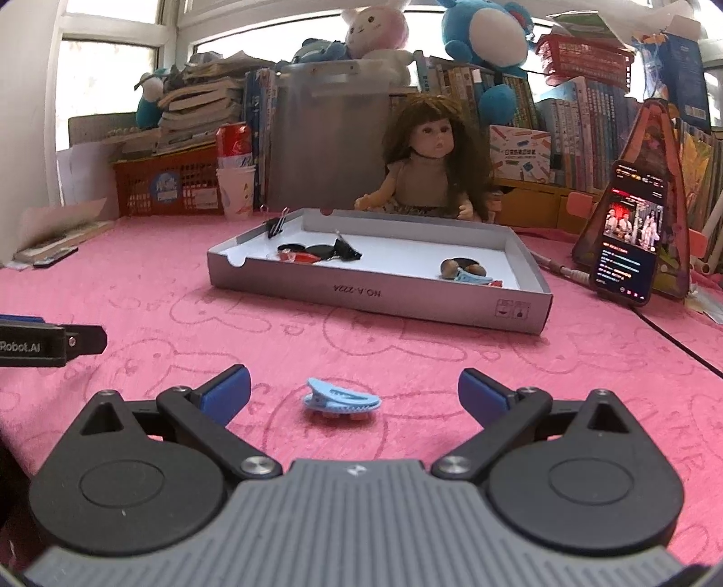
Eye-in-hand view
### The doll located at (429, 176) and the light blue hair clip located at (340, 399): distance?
16.6 in

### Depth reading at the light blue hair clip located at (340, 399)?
6.4 in

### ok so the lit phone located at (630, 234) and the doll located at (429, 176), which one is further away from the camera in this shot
the doll

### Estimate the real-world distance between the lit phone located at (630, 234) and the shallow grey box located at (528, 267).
5.6 in

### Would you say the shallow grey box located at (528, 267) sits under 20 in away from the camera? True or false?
true

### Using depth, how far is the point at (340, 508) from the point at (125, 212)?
37.0 in

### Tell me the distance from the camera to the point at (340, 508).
1.8 in

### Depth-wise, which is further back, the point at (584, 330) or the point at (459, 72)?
the point at (459, 72)

